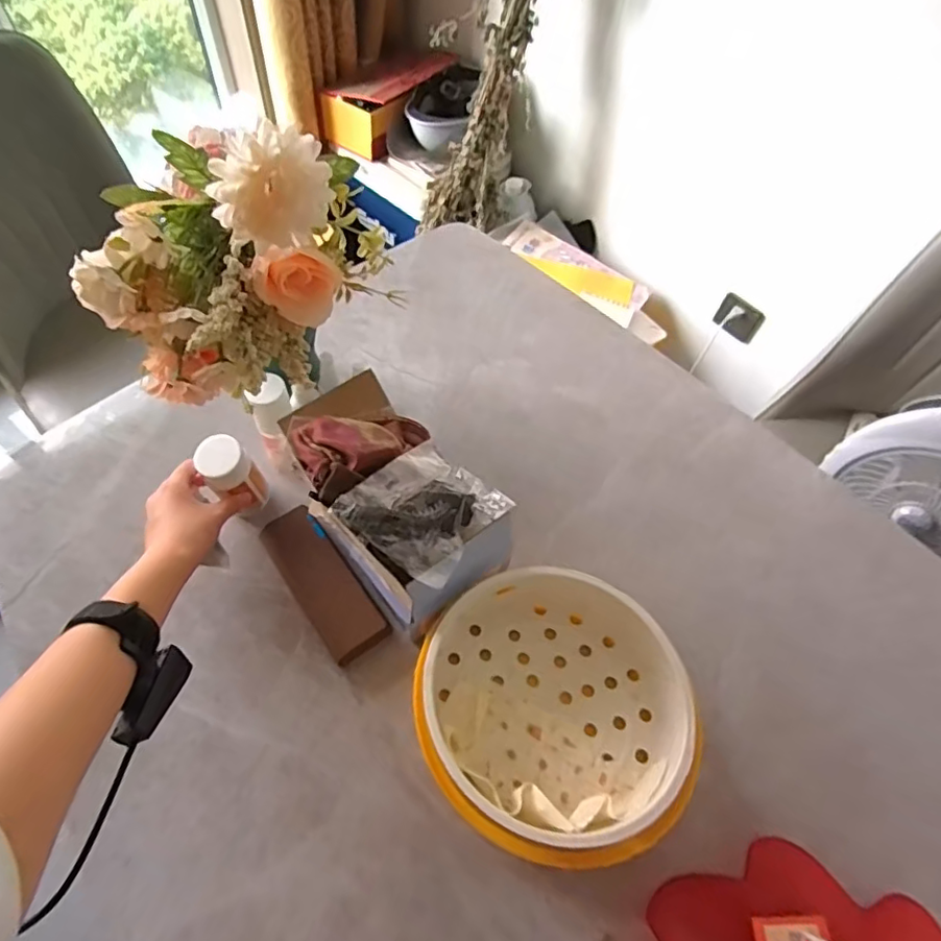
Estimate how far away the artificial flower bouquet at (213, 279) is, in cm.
40.3
